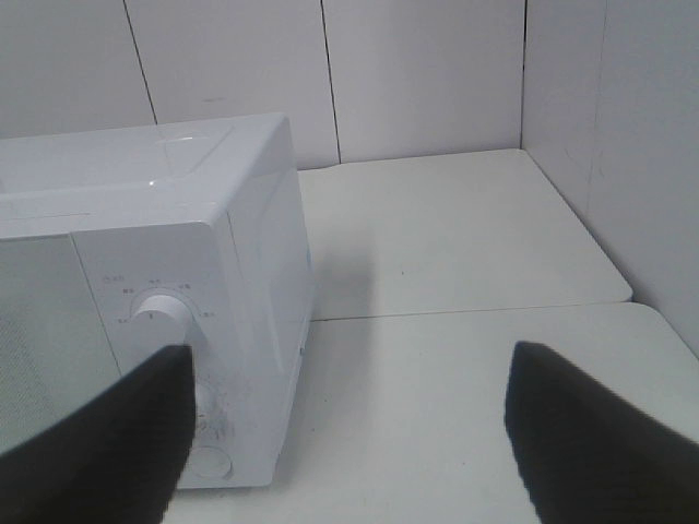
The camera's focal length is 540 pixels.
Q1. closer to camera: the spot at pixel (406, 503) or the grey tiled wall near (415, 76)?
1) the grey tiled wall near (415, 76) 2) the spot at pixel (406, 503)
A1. 2) the spot at pixel (406, 503)

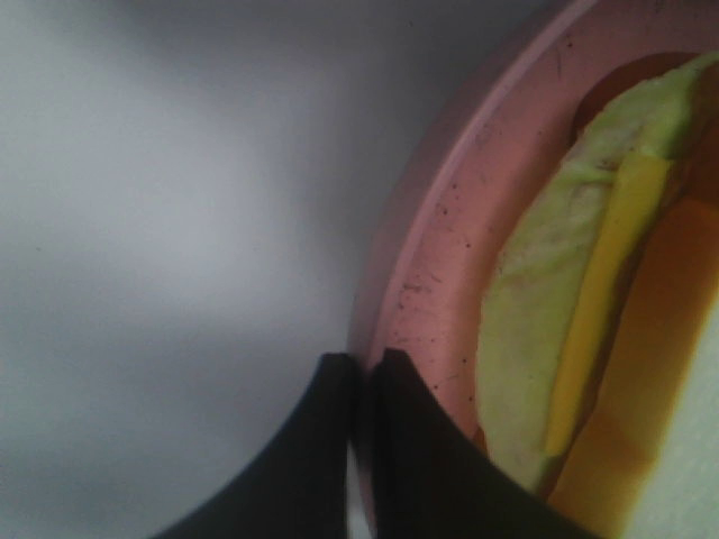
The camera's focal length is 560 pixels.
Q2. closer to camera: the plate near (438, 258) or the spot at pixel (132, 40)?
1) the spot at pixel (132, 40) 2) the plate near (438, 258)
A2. 2) the plate near (438, 258)

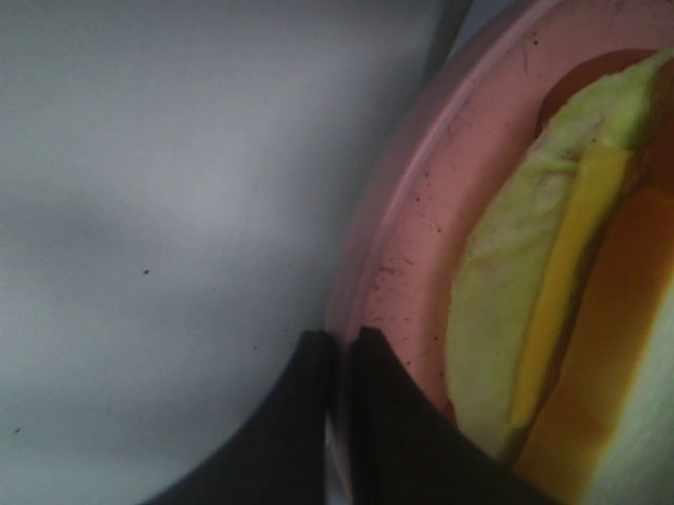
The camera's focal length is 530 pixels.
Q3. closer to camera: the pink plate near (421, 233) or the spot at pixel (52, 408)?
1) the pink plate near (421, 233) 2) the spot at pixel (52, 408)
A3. 1) the pink plate near (421, 233)

